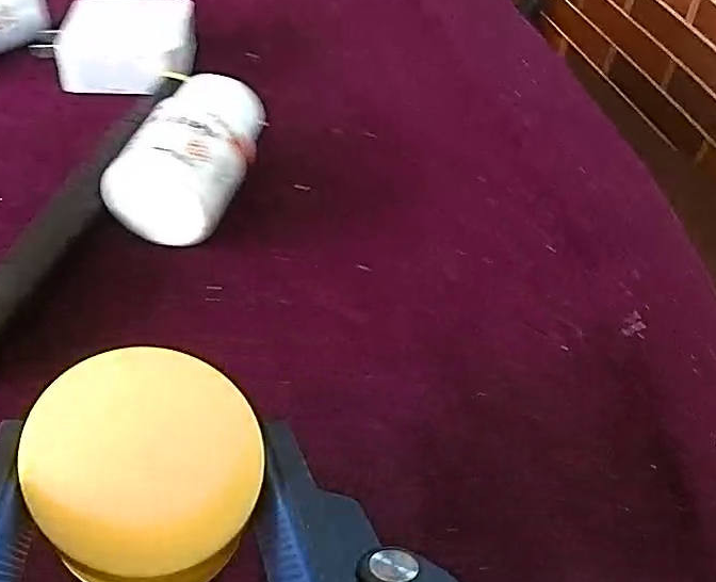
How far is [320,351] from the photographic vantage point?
186 mm

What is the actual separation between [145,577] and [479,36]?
28.9 centimetres

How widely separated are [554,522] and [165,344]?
11.9 cm

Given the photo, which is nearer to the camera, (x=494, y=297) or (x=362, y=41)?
(x=494, y=297)

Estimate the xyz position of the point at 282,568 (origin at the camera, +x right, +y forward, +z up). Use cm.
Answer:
(-0.9, 8.8, -3.9)

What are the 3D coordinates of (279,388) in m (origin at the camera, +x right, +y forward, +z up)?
(-0.021, 0.176, -0.026)

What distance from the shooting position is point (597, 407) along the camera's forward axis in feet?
0.621

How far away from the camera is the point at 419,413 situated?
179 millimetres

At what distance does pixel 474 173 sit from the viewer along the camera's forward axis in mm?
243

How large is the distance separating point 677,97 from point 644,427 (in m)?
0.721

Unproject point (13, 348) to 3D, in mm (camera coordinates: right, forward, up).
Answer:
(-96, 166, -17)

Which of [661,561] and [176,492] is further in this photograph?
[661,561]

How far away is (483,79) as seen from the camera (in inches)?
11.10

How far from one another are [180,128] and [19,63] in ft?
0.400

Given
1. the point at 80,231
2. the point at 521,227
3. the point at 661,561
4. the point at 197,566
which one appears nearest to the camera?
the point at 197,566

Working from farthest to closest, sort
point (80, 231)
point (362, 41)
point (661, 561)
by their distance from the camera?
point (362, 41)
point (80, 231)
point (661, 561)

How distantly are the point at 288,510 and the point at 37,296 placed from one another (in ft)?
0.387

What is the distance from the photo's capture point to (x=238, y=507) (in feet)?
0.308

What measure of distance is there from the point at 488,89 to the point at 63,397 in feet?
0.770

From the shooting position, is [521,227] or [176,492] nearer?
[176,492]

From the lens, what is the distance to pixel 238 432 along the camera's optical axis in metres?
0.100

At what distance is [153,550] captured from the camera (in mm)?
86

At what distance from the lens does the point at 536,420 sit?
18.3 cm
